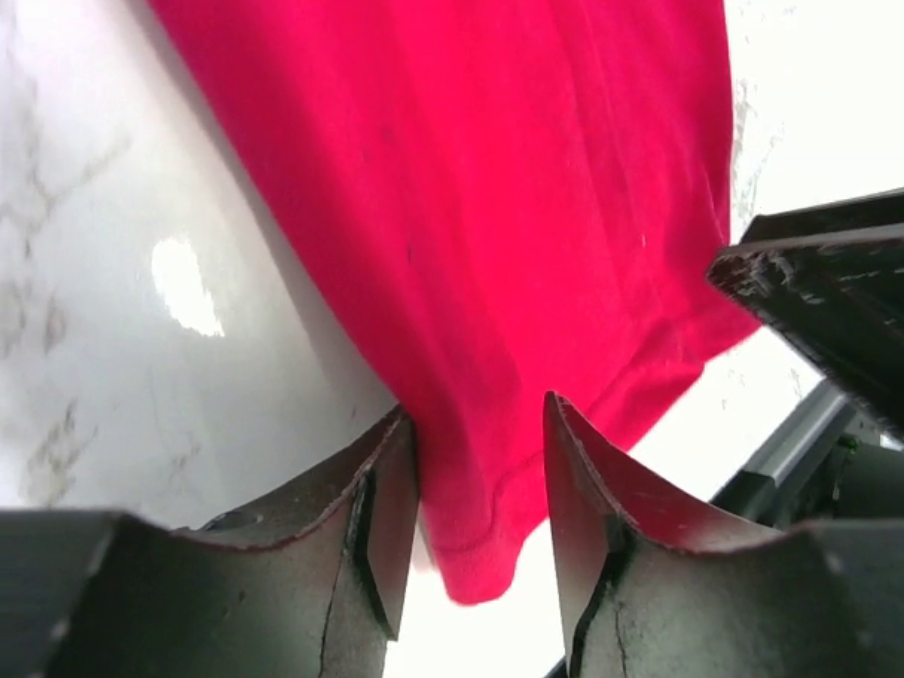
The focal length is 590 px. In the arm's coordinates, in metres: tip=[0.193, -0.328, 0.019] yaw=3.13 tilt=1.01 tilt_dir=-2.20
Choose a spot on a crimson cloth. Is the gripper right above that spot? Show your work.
Crimson cloth: pixel (486, 161)
Going straight down, the gripper lands at: (462, 410)
Error right in the picture ~ 0.013 m
Error up in the picture ~ 0.066 m
Picture right, in the arm's axes = (cos(yaw), sin(yaw)) = (cos(3.13), sin(3.13)) = (-1.000, 0.012)
Picture up, in the arm's axes = (-sin(yaw), cos(yaw)) = (-0.012, -1.000)
Move = error right * picture right + error up * picture up = 0.013 * (-1.000, 0.012) + 0.066 * (-0.012, -1.000) = (-0.014, -0.066) m
Goal = tip + move = (0.193, -0.328) + (-0.014, -0.066) = (0.179, -0.394) m
Length of the move = sqrt((-0.014)**2 + (-0.066)**2) = 0.067 m
Lined up (within 0.02 m)? 0.067 >= 0.02, so no
